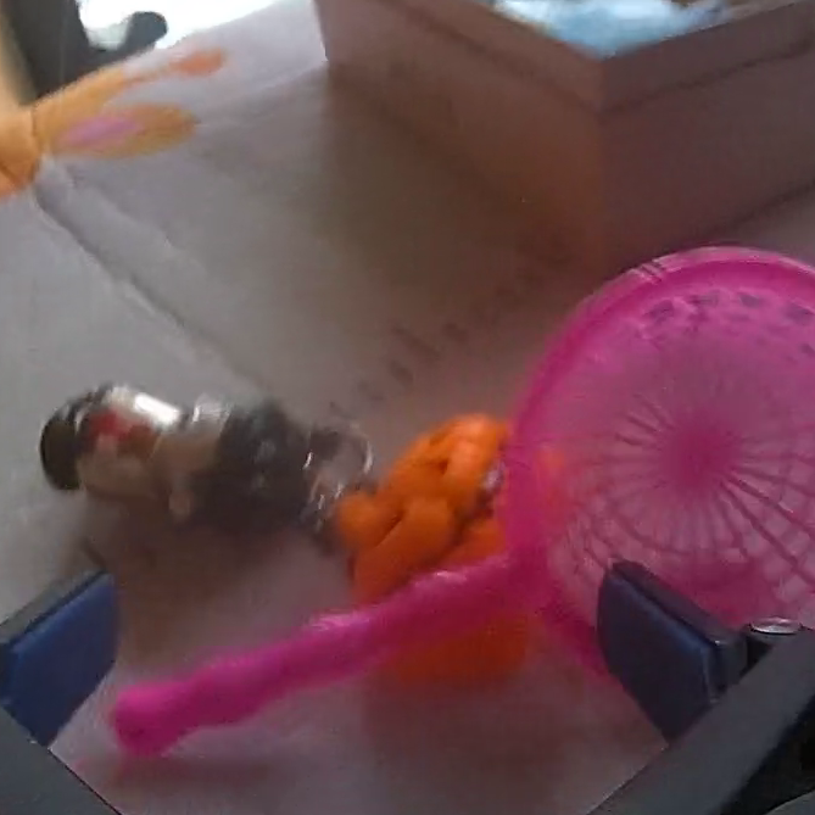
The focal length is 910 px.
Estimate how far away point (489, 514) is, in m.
0.157
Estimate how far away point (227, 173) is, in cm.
31.8
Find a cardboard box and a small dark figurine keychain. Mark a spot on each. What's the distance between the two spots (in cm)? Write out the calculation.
Cardboard box: pixel (630, 156), depth: about 21.8 cm
Small dark figurine keychain: pixel (238, 469), depth: about 18.3 cm
Offset in the image plane: about 11.8 cm
Depth offset = 21.8 - 18.3 = 3.5 cm
Total distance = sqrt(offset in the image plane^2 + depth offset^2) = sqrt(11.8^2 + 3.5^2) = 12.3 cm
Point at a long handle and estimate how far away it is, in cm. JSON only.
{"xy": [447, 601], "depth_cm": 14.8}
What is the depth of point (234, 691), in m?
0.151
